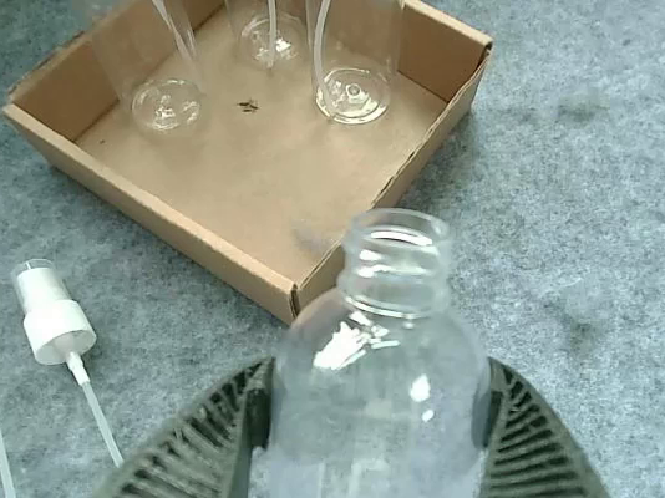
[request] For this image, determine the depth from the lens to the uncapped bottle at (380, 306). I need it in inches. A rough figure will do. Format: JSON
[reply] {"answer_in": 4}
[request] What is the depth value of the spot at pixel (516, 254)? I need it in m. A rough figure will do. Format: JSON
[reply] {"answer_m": 0.25}
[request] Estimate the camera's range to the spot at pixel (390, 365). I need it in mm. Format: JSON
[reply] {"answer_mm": 106}
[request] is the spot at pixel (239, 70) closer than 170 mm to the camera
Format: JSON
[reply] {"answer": false}
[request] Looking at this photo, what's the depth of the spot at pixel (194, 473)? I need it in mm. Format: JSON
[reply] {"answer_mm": 87}
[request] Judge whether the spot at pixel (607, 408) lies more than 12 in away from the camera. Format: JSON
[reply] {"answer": false}
